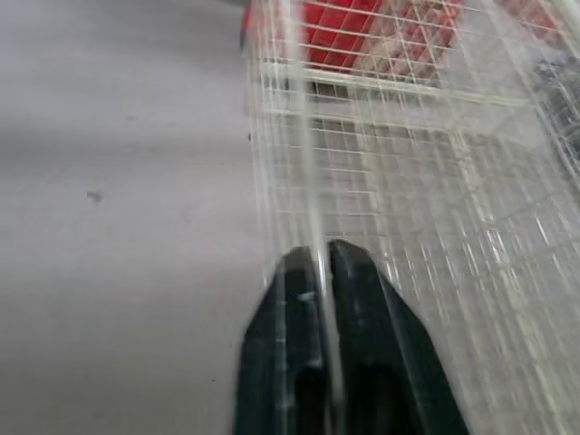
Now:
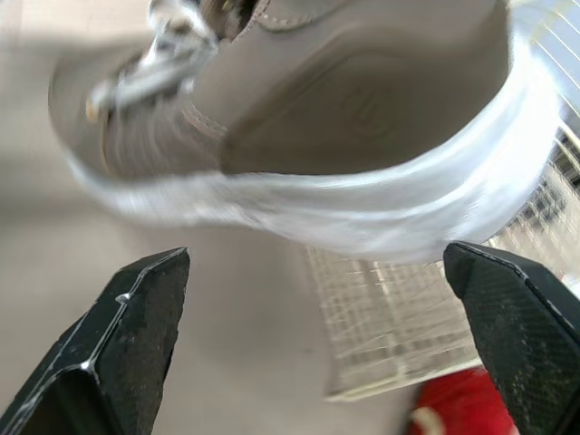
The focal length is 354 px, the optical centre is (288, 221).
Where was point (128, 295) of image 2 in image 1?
on the gripper
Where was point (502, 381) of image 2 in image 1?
on the gripper
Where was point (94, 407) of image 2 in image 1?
on the gripper
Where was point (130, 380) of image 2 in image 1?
on the gripper
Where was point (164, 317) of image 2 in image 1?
on the gripper
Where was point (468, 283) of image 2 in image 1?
on the gripper
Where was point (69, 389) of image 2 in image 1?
on the gripper
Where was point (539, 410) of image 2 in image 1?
on the gripper
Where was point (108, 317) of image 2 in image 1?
on the gripper
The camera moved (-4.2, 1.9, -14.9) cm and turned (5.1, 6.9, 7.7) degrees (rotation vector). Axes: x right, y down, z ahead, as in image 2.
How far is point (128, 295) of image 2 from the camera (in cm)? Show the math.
In image 1: it moves with the camera, so can't triangulate
Depth by eye ~ 6.8 cm
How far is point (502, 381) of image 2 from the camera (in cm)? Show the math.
In image 1: it moves with the camera, so can't triangulate
Depth by eye ~ 7.6 cm
